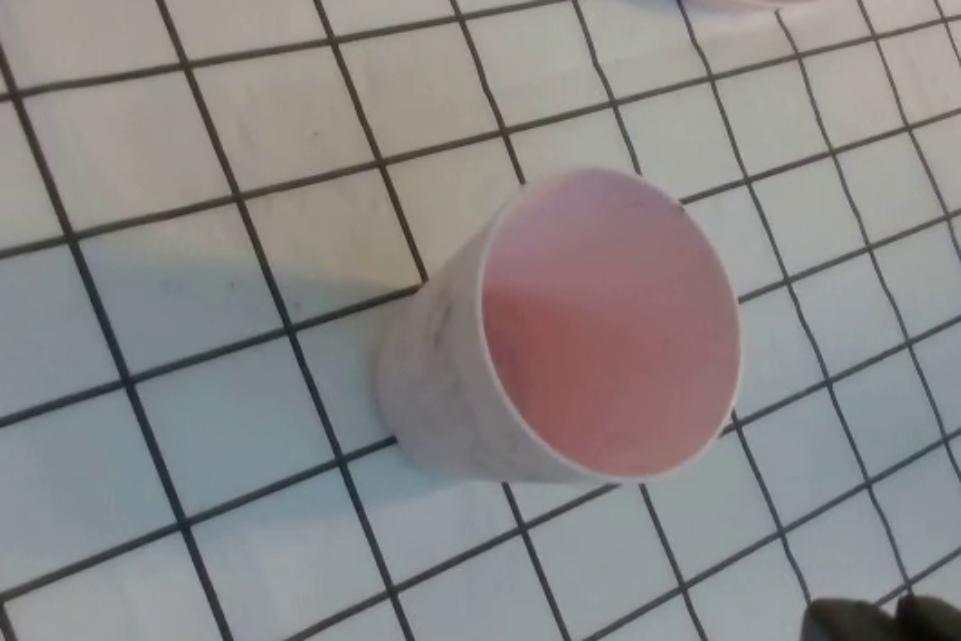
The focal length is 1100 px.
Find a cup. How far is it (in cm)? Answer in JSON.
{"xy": [569, 352], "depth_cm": 34.6}
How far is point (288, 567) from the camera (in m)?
0.32
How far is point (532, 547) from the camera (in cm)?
36.4
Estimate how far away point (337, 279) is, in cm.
34.7
